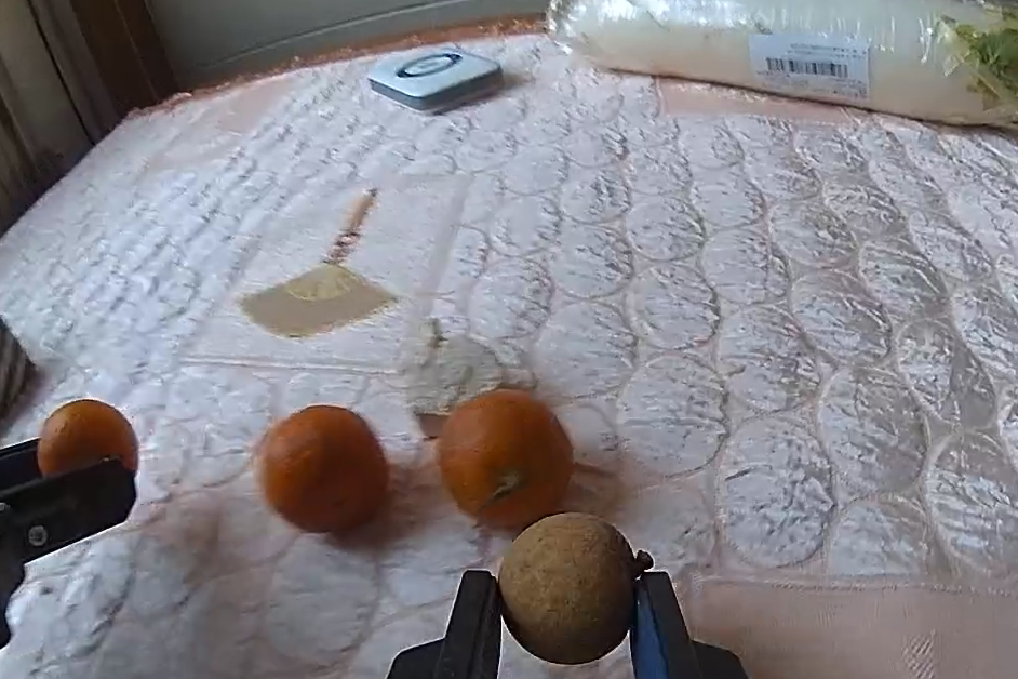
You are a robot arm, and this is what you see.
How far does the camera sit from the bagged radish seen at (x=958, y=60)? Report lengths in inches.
9 in

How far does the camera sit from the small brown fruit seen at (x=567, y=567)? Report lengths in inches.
4 in

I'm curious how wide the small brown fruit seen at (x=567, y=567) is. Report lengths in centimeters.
2 cm

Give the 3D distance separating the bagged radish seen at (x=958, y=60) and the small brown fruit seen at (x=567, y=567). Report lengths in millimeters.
295 mm

